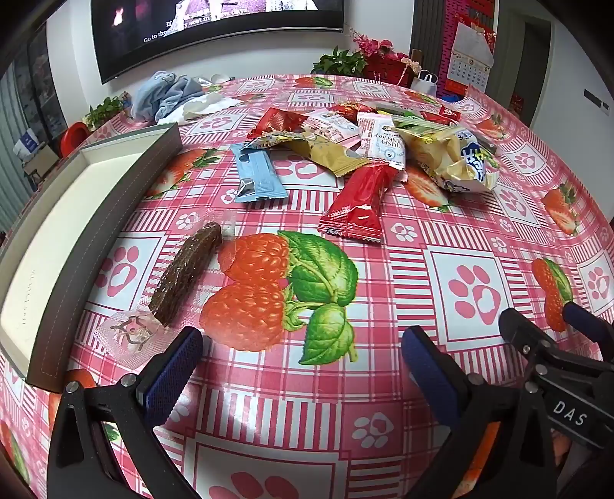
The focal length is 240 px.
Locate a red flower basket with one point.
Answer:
[383,65]

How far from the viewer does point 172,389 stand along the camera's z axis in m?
0.073

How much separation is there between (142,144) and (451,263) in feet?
1.160

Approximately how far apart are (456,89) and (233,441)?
6.284 ft

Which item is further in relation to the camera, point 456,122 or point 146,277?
point 456,122

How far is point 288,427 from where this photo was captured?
0.087m

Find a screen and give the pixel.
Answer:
[215, 30]

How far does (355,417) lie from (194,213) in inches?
6.64

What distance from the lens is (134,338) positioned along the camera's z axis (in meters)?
0.102

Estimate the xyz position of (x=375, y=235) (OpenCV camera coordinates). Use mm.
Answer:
(46, -17, 139)

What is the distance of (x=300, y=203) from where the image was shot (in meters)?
0.169

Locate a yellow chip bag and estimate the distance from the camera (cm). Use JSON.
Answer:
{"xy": [456, 157], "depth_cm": 15.4}

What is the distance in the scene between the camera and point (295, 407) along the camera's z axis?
9.3 centimetres

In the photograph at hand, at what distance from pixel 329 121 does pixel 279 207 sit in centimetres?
13.0

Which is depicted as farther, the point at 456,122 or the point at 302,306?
the point at 456,122

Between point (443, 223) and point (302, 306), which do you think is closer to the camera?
point (302, 306)

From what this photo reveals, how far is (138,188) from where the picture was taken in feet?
0.558

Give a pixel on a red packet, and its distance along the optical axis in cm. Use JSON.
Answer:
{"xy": [356, 203], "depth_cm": 14.5}

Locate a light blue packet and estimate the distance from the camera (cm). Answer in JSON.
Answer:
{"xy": [257, 172], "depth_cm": 16.9}

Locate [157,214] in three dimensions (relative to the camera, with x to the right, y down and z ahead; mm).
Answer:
(-120, -40, 167)

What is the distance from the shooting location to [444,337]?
4.29 inches

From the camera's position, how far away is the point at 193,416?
87 millimetres
